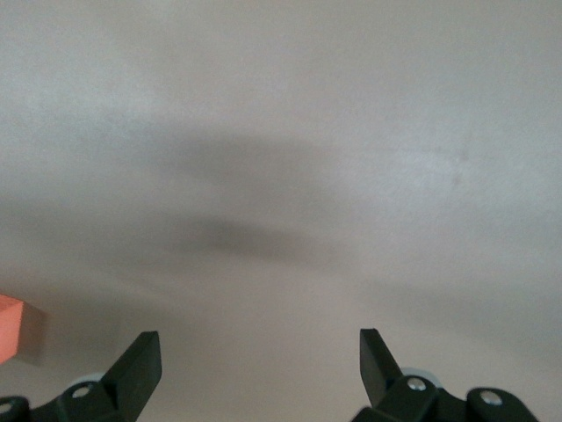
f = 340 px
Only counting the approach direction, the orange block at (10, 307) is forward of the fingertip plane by 165 mm.
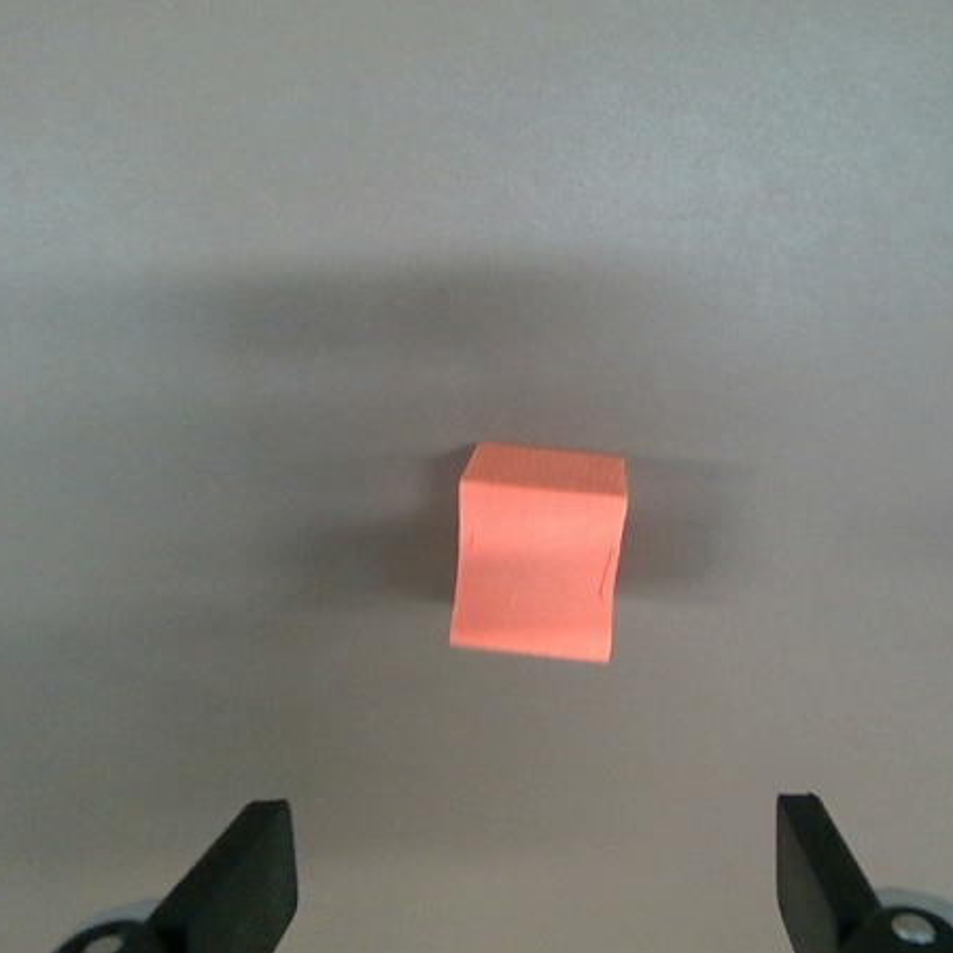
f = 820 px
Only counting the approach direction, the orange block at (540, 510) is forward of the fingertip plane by 133 mm.
